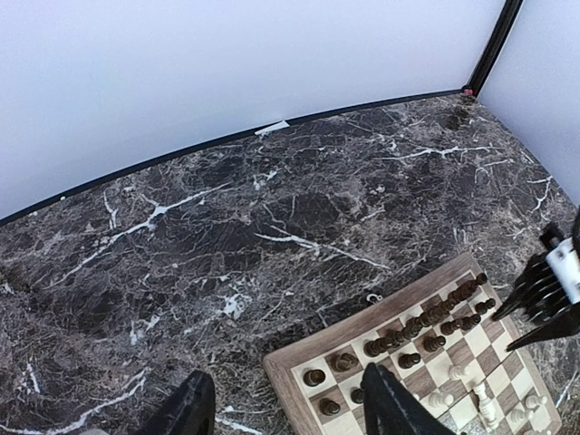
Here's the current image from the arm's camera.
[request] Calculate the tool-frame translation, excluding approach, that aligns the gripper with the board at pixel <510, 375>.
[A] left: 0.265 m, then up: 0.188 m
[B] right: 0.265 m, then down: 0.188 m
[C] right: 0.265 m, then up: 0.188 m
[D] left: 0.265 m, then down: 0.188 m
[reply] [B] right: 0.265 m, then down: 0.188 m
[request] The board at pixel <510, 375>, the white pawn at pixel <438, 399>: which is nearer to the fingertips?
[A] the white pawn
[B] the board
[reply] [A] the white pawn
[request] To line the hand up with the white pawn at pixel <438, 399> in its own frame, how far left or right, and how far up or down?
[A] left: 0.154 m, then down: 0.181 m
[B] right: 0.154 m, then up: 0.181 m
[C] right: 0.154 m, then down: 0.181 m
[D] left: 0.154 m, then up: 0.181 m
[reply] [C] right: 0.154 m, then down: 0.181 m
